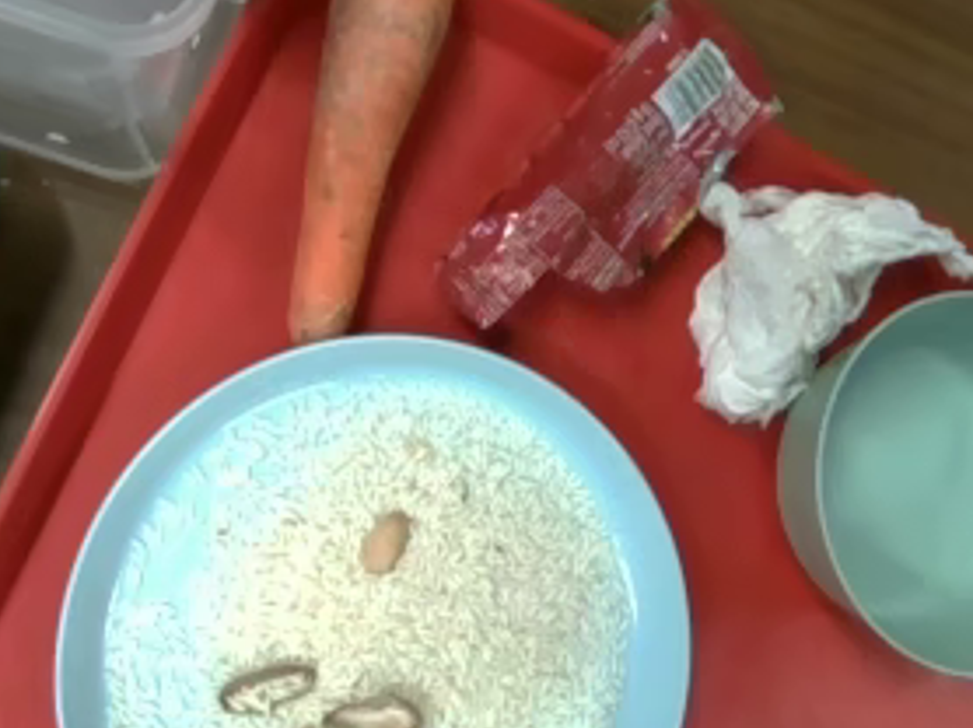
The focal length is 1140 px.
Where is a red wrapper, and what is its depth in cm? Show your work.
Location: (589, 215)
Edges: (552, 132), (676, 235)
Apparent size = √((676 − 552)² + (235 − 132)²) = 161 px
True size ≈ 5.1 cm
Depth = focal length × true size / apparent size = 1140 × 5.1 / 161 = 36.1 cm
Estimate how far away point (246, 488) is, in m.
0.334
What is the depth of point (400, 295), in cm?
36.0
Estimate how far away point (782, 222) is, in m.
0.370
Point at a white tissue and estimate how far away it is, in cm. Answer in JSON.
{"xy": [813, 243], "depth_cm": 36.6}
